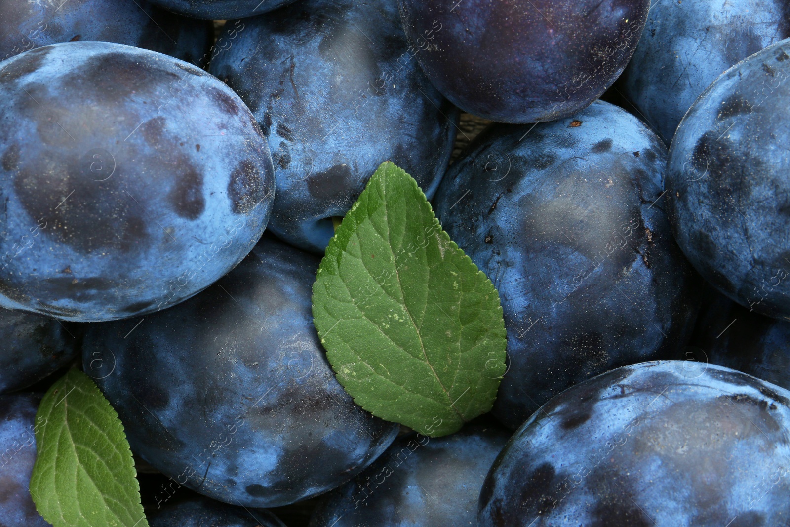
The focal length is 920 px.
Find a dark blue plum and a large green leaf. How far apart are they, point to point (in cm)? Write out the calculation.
Dark blue plum: pixel (571, 248), depth ≈ 12.9 cm
Large green leaf: pixel (408, 312), depth ≈ 13.4 cm
Difference across the image ≈ 2.5 cm
Depth difference = 13.4 − 12.9 = 0.5 cm
Distance = √(difference across the image² + depth difference²) = √(2.5² + 0.5²) = 2.5 cm
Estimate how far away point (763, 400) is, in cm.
11.6
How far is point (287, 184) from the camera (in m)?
0.14
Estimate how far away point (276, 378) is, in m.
0.13
